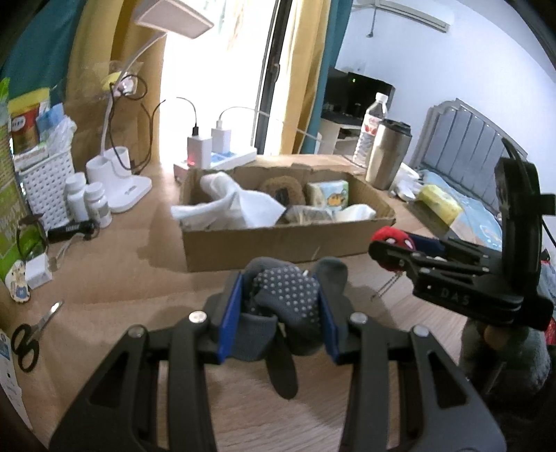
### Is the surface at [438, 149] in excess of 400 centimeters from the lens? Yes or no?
No

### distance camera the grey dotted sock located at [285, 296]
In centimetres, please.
10.0 centimeters

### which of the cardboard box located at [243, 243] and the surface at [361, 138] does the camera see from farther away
The surface at [361, 138]

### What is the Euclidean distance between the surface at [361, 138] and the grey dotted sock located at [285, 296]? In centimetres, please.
54.6 centimeters

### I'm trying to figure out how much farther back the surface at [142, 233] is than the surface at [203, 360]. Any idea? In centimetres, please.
18.2 centimeters

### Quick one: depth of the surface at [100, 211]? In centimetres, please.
21.9 centimeters

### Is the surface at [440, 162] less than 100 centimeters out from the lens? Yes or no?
No

